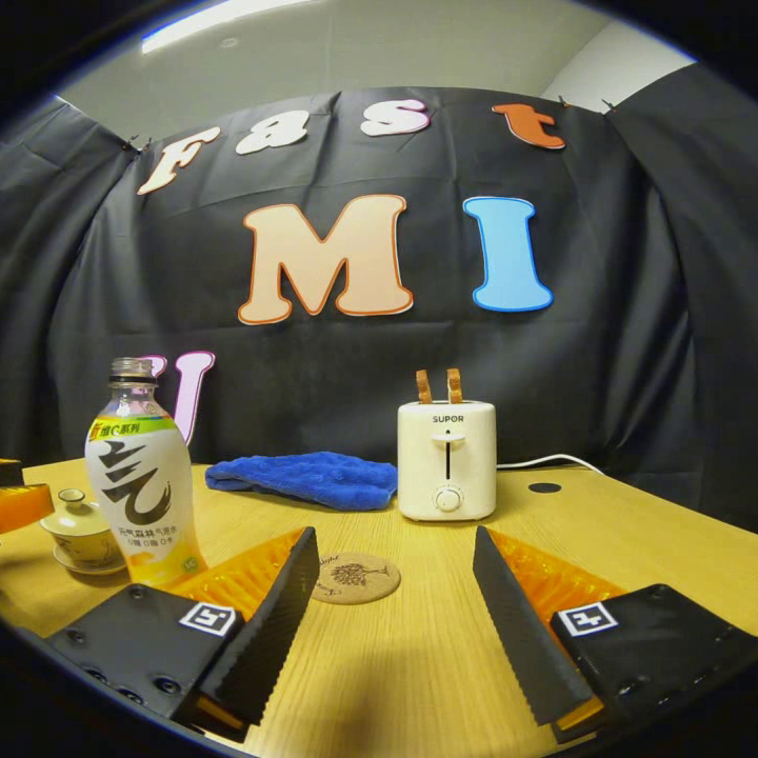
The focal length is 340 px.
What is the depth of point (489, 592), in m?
0.12
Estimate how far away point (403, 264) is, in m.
0.68
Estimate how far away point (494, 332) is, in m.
0.69
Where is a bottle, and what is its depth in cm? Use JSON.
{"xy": [137, 461], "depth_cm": 13.9}
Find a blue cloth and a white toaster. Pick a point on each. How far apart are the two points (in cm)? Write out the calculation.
Blue cloth: pixel (334, 480), depth ~ 50.8 cm
White toaster: pixel (446, 430), depth ~ 42.2 cm
Offset in the image plane ~ 19.4 cm
Depth offset = 50.8 - 42.2 = 8.6 cm
Distance = sqrt(offset in the image plane**2 + depth offset**2) = sqrt(19.4**2 + 8.6**2) = 21.2 cm
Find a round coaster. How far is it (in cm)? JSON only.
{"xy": [357, 577], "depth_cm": 28.0}
